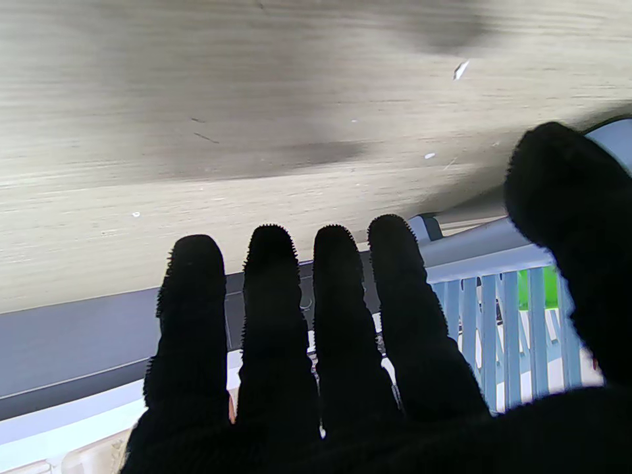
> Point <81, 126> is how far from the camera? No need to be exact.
about 11 cm
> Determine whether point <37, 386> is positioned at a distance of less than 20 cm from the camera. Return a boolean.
false
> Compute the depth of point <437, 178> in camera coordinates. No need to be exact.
about 24 cm
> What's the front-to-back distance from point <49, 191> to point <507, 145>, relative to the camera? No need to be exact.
about 5 cm
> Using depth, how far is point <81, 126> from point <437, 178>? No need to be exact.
about 20 cm
